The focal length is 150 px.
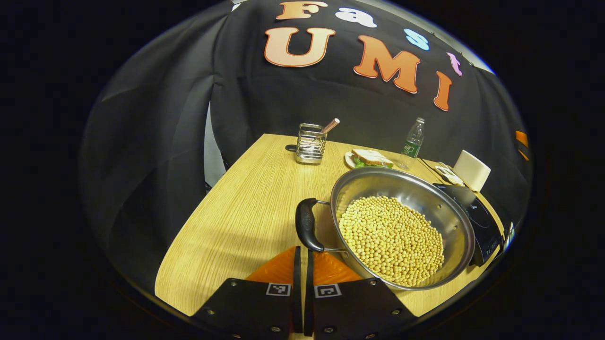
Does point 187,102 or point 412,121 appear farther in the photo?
point 412,121

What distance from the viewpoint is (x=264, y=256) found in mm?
167

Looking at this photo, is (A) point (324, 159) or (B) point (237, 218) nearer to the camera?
(B) point (237, 218)

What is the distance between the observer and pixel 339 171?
1.341ft

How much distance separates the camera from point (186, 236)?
0.158 m

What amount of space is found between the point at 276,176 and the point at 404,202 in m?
0.301

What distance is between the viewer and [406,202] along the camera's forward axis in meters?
0.276

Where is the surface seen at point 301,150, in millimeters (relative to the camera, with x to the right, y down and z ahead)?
(-4, -67, 401)

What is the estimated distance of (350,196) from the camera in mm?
270

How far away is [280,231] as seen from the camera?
0.211 m

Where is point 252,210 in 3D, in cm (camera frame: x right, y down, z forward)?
(-8.6, 7.3, 23.9)

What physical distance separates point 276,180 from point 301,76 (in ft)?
1.806

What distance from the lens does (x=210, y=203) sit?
230 mm

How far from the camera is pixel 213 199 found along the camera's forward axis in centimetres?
24.1

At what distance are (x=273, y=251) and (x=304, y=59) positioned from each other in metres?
0.756

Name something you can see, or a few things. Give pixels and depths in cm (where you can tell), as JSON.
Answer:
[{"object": "water bottle", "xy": [413, 141]}, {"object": "wooden table", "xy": [245, 208], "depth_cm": 24.0}, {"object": "black induction cooktop", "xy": [479, 219]}, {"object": "wire utensil holder", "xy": [309, 143]}, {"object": "steel pot", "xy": [427, 196], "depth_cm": 24.9}, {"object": "sandwich", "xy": [371, 158], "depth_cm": 40.9}]

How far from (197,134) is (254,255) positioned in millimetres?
595

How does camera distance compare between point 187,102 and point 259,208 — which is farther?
point 187,102
